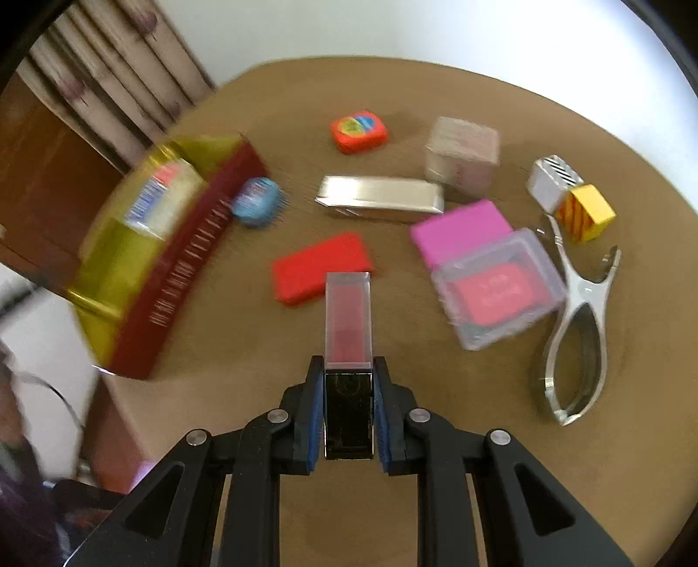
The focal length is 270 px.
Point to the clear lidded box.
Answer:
(497, 288)

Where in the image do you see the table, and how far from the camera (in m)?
(306, 502), 0.127 m

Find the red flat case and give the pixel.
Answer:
(321, 266)

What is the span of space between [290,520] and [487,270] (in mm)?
196

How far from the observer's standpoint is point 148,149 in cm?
60.6

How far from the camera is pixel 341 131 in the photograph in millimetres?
209

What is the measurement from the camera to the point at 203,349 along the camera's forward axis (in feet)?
0.603

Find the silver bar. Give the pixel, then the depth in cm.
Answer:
(380, 196), 17.6 cm

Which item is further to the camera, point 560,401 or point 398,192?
point 398,192

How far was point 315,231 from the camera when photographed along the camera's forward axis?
194mm

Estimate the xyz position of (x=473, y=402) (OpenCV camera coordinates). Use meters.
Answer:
(0.070, 0.059, 0.127)

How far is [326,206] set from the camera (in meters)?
0.189

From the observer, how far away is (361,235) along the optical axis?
0.596ft

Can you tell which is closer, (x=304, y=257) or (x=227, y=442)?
(x=227, y=442)

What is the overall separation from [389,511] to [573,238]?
21.7 centimetres

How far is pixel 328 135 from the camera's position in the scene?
0.236 m

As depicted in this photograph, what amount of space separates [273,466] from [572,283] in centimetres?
18.4

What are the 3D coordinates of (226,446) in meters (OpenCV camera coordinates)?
(-0.036, 0.046, 0.065)

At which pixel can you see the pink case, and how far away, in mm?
(458, 227), 153 mm

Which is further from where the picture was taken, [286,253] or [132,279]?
[132,279]

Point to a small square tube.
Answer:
(348, 345)

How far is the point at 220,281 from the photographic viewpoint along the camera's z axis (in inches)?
7.90

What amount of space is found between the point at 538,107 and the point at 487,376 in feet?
1.012
